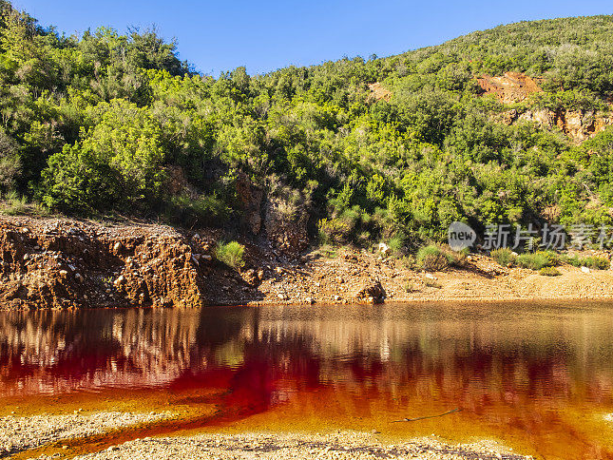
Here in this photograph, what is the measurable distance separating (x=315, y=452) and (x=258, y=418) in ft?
5.15

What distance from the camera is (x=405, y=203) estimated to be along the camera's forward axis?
35.6 meters

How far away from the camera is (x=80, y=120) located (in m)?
27.4

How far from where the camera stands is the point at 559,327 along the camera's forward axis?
17297mm

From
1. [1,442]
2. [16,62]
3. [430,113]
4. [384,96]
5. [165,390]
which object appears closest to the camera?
[1,442]

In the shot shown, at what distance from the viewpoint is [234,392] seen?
27.1 ft

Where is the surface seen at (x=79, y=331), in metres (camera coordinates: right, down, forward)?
(-7.53, 3.35, 13.85)

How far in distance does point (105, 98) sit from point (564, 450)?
38400mm

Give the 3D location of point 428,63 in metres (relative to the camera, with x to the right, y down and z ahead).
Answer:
(18.09, -24.99, 66.64)

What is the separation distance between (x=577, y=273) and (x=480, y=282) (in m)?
8.24

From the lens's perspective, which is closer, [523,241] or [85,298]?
[85,298]

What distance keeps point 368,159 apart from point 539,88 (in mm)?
34599

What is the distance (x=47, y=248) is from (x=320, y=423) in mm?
17198

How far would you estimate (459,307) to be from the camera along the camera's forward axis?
2383 cm

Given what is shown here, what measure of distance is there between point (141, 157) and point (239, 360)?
57.2ft

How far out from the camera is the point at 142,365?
9955 mm

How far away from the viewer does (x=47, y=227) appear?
19725 mm

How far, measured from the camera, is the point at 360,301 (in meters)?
25.1

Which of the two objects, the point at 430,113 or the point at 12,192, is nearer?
the point at 12,192

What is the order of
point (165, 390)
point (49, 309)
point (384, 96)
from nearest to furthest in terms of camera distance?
point (165, 390) < point (49, 309) < point (384, 96)

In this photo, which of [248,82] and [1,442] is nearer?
[1,442]

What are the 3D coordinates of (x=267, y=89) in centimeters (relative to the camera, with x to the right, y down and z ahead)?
(-518, -1838, 5683)

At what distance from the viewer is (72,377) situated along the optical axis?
868 cm
